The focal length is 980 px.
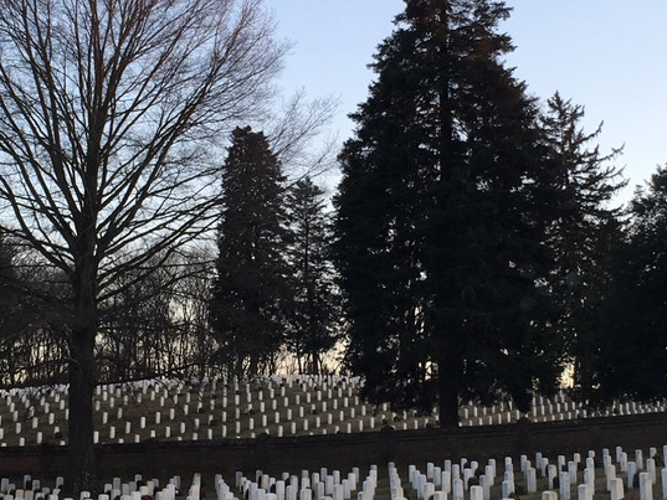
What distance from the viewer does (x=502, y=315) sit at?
89.6 feet

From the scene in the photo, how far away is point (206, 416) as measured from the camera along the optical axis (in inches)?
1448

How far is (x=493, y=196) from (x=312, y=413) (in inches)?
527

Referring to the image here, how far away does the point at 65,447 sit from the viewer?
1024 inches

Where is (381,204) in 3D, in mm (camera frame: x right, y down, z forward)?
(1453, -1387, 29228)

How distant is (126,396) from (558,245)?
769 inches

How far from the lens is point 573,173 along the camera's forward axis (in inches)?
2258

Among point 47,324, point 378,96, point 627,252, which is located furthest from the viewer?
point 627,252

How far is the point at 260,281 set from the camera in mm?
17760

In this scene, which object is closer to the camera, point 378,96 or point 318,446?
point 318,446

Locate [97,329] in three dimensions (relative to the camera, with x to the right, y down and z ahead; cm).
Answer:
(-432, 145, 1798)

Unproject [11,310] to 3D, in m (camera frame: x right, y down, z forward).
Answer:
(-5.58, 1.05, 17.00)

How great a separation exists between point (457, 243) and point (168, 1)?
39.9 ft

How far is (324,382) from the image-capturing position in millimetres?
50932

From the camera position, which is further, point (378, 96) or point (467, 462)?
point (378, 96)

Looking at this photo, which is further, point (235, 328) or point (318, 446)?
point (318, 446)

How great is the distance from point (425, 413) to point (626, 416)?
6.36 meters

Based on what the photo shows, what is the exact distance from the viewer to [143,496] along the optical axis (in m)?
17.4

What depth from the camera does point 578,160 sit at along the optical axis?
191ft

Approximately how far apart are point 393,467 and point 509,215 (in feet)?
44.2

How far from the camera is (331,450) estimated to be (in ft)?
82.3

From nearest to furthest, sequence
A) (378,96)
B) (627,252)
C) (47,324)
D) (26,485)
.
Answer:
1. (47,324)
2. (26,485)
3. (378,96)
4. (627,252)

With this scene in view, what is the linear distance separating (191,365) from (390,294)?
1142 centimetres
